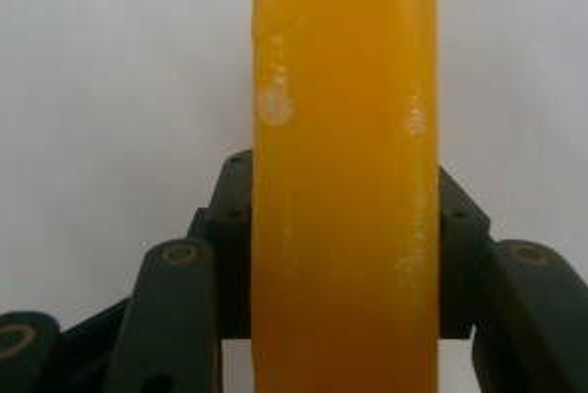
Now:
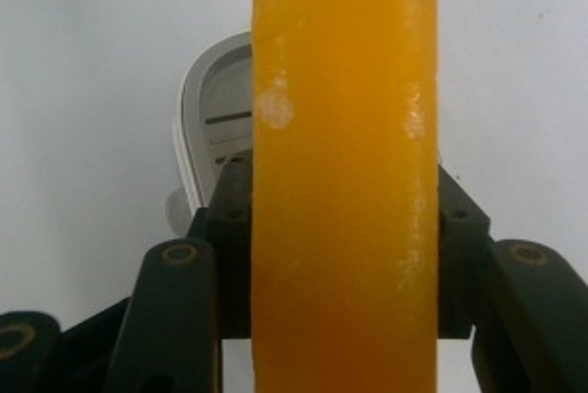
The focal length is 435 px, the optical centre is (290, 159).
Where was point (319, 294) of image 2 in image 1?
moved
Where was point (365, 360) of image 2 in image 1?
moved
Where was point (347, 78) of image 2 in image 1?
moved
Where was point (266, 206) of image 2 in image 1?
moved
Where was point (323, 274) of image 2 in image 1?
moved
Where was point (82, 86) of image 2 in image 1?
out of view
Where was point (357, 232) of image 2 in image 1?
moved
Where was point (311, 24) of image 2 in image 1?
moved
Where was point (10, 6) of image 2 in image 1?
out of view
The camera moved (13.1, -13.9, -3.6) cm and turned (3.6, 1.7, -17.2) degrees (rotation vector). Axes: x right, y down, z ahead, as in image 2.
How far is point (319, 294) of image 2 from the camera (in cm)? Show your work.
Match in image 1: it moved, so can't triangulate
Depth by eye ≈ 7.1 cm
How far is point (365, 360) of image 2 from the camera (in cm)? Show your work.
Match in image 1: it moved, so can't triangulate
Depth by eye ≈ 7.1 cm
